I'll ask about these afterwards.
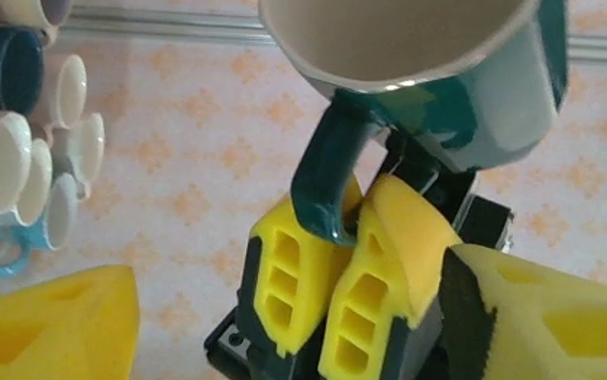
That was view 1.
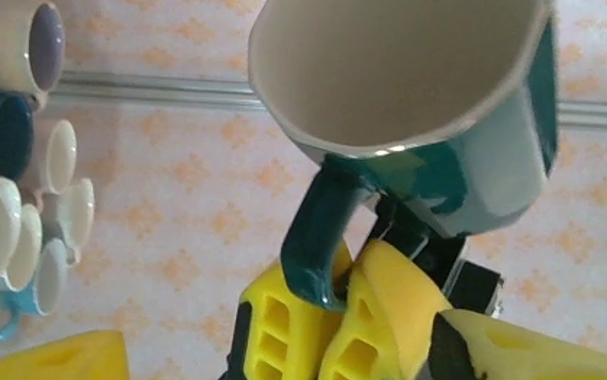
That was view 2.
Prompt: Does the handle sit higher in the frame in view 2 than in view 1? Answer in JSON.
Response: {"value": "no"}

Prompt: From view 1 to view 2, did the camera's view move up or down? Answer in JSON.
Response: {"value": "up"}

